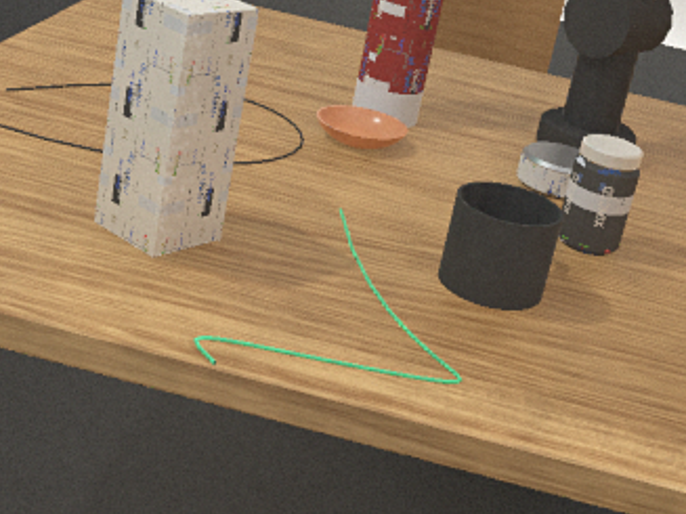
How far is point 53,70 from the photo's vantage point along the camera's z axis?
54.04 inches

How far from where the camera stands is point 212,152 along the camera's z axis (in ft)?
3.30

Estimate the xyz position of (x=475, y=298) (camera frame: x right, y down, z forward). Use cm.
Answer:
(10.8, 3.4, 103.8)

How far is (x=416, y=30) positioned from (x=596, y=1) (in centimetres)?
19.8

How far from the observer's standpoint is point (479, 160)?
53.72 inches

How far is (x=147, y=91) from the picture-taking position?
0.97 meters

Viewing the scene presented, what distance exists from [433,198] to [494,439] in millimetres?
420

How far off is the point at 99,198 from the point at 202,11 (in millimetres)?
190

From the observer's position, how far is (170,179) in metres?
0.98

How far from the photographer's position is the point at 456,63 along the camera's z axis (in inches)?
67.27

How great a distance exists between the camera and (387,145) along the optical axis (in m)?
1.32

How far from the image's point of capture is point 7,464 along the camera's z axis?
1.96 meters

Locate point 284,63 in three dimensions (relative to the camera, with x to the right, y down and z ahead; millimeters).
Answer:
(-73, -238, 1557)

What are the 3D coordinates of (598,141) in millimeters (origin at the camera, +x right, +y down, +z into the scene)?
(236, -106, 1162)

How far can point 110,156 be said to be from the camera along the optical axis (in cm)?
101.5
